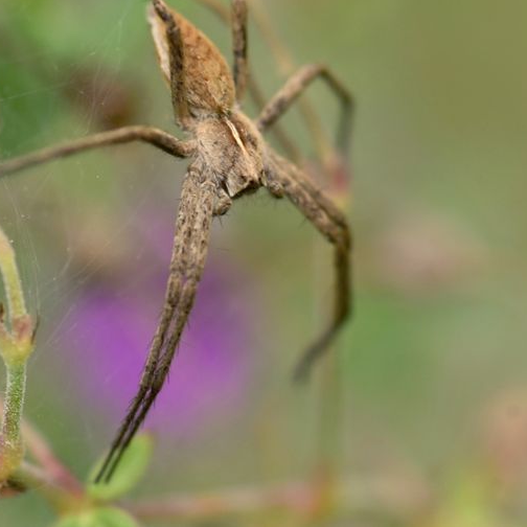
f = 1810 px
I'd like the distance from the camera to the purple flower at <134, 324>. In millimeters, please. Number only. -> 143
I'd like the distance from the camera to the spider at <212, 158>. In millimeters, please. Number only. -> 118
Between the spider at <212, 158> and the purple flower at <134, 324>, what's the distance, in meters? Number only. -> 0.029
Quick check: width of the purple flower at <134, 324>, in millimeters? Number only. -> 15
